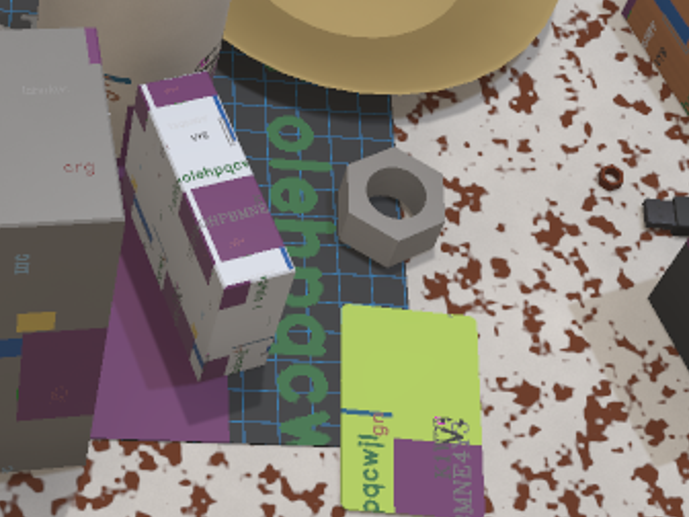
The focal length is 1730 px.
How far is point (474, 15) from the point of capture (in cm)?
74.9

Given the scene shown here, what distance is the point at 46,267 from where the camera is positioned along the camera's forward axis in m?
0.493

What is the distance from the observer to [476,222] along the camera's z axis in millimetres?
706

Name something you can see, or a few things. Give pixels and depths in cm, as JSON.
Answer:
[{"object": "card", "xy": [411, 413], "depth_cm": 65.2}]

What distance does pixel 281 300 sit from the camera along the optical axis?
23.96 inches

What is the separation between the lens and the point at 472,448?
64.9cm

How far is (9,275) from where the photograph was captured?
49.3cm

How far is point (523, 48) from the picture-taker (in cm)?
73.3

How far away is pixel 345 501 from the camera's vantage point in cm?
62.8
